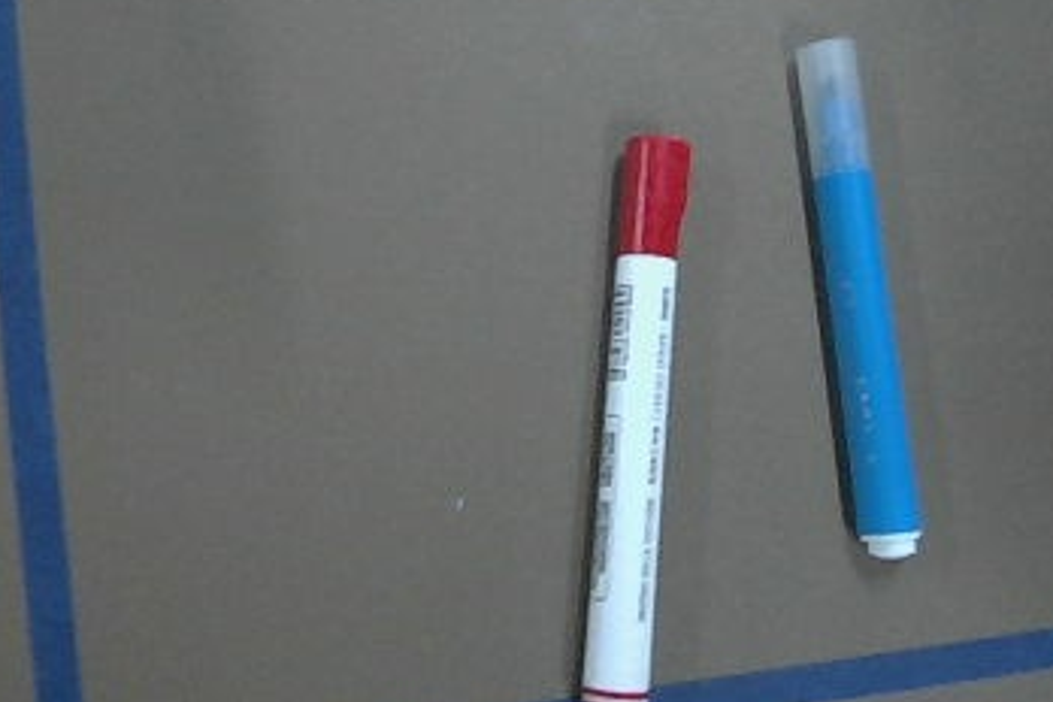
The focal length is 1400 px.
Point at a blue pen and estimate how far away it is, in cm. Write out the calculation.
Position in the image: (824, 65)
Opposite edges: (820, 40), (893, 558)
Size in pixels = sqrt((893 - 820)^2 + (558 - 40)^2) = 523 px
Real size ≈ 13.3 cm
Distance from the camera = focal length * real size / size in pixels = 1400 * 13.3 / 523 = 35.6 cm
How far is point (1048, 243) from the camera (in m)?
0.379
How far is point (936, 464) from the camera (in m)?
0.364
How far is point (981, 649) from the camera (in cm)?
35.8
